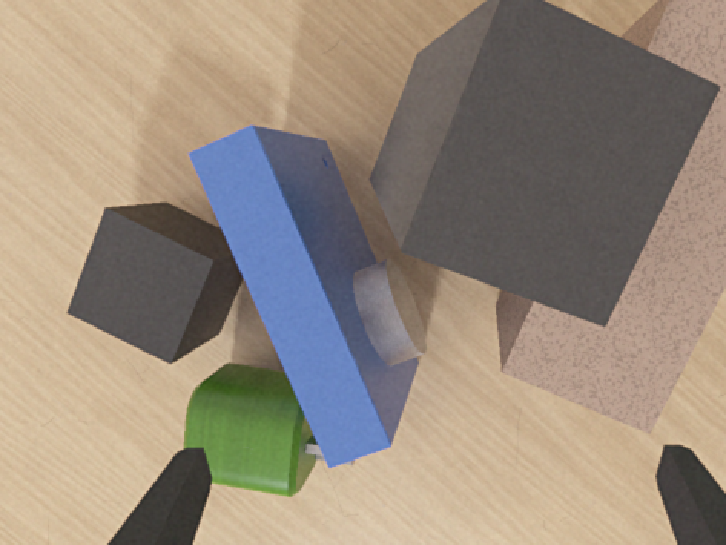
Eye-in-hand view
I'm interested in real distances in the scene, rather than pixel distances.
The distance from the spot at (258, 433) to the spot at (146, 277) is 72 millimetres.
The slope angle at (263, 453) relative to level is 0 degrees.
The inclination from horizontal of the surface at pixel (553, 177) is 14 degrees.
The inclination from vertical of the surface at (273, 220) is 90 degrees.
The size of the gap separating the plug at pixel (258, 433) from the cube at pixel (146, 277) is 12 millimetres.
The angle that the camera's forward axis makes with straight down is 14 degrees.
